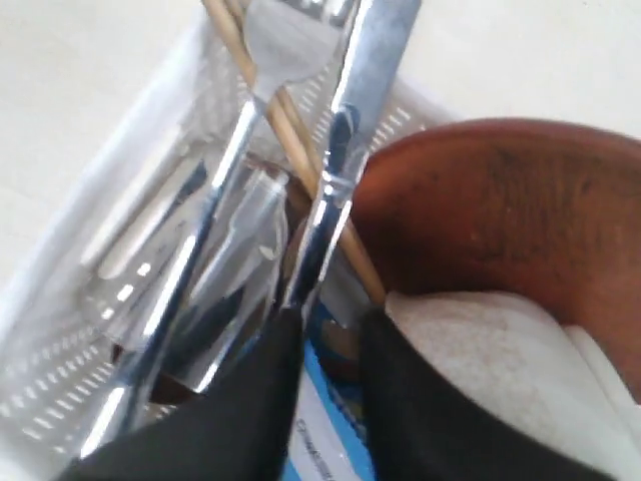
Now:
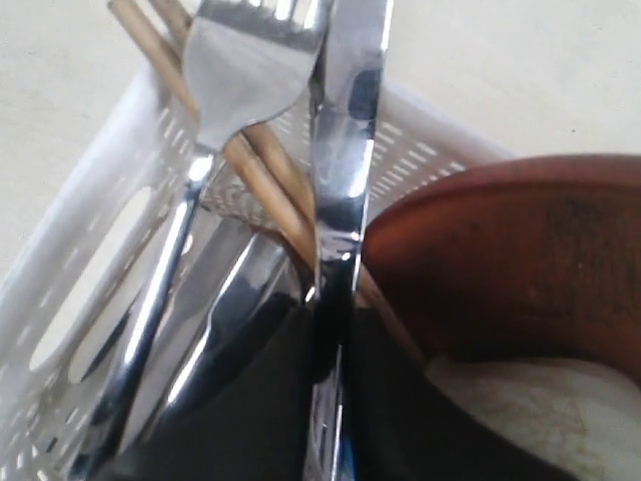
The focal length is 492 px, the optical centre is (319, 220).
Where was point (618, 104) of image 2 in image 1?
[557, 103]
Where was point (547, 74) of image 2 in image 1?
[502, 74]
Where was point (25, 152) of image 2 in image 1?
[61, 100]
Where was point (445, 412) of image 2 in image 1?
on the gripper
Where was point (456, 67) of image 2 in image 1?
[429, 61]
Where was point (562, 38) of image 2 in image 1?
[516, 45]
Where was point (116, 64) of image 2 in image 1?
[144, 32]
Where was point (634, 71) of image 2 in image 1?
[572, 77]
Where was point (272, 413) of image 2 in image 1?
on the gripper
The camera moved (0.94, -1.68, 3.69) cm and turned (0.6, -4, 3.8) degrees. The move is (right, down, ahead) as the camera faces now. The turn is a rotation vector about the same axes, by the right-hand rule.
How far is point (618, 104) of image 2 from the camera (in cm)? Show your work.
Match in image 1: (557, 103)
Lens distortion: small
With the camera's turn undone = (557, 103) rotated by (-0.6, 4, -3.8) degrees = (592, 87)
Shift in x = 592 - 618 = -26 px
Pixels from centre = 592 - 319 = 273 px
Depth = (focal length · move right - pixels from centre · move ahead) / shift = (492 · 0.94 - 273 · 3.69) / (-26) = (462.48 - 1007.37) / (-26) = -544.89 / (-26) = 21.0 cm
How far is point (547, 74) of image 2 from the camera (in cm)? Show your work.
Match in image 1: (502, 74)
Lens distortion: small
With the camera's turn undone = (502, 74) rotated by (-0.6, 4, -3.8) degrees = (531, 62)
Shift in x = 531 - 547 = -16 px
Pixels from centre = 531 - 319 = 212 px
Depth = (focal length · move right - pixels from centre · move ahead) / shift = (492 · 0.94 - 212 · 3.69) / (-16) = (462.48 - 782.28) / (-16) = -319.8 / (-16) = 20.0 cm
